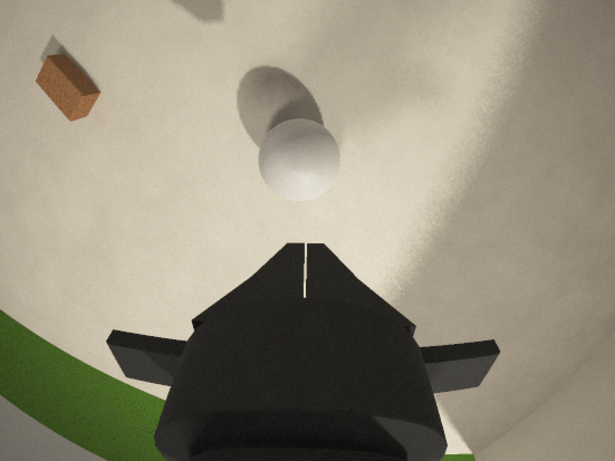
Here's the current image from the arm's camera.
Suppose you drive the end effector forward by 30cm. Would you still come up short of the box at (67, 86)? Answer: No.
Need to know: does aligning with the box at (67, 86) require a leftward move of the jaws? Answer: Yes.
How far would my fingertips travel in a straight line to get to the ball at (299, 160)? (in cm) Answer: 7.4cm.
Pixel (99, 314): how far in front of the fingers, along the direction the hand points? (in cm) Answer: 13.3cm.
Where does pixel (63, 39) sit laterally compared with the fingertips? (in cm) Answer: Left: 22.6cm.
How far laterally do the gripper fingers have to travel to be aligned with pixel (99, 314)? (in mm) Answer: Left: 271mm.
